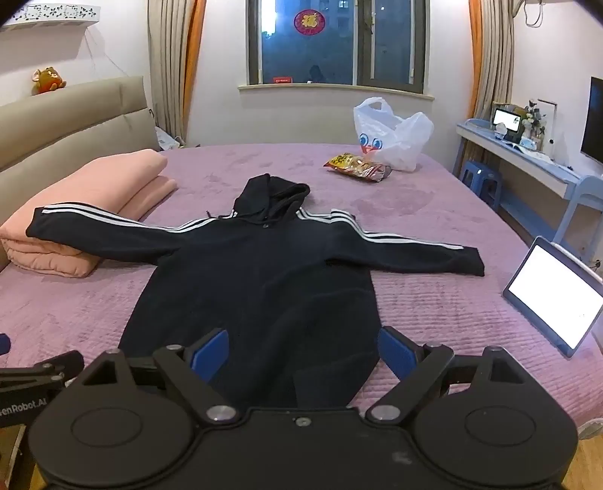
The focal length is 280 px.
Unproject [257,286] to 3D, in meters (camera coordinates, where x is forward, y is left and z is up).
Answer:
(0.554, 0.092, -0.046)

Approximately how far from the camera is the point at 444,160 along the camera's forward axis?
7.216 feet

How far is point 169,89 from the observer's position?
1.751m

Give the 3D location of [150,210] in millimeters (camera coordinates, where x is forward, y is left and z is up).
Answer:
(883, 550, 188)

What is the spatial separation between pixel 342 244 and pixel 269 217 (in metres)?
0.258

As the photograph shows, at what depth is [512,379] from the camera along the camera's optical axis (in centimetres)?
6.7

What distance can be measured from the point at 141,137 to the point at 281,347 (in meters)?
1.723

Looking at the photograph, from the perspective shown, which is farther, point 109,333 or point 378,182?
point 378,182

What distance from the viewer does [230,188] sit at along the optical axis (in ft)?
3.325

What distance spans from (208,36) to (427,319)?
2487 mm

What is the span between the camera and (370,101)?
129.2cm

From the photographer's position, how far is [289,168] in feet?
3.872

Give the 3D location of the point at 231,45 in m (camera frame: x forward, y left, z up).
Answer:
(1.696, 0.589, 1.772)

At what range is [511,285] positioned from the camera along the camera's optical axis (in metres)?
0.504

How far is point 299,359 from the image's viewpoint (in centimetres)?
40.9

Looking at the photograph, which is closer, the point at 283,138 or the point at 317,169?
the point at 317,169

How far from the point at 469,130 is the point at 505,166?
0.554m

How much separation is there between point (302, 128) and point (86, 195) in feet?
6.014

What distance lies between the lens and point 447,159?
219.6 centimetres

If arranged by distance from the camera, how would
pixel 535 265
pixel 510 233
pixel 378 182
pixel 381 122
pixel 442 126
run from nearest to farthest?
1. pixel 535 265
2. pixel 510 233
3. pixel 378 182
4. pixel 381 122
5. pixel 442 126

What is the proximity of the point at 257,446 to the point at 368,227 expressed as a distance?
2.526 feet

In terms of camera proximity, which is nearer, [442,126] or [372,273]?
[372,273]

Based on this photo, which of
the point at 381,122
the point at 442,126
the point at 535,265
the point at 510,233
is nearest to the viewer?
the point at 535,265
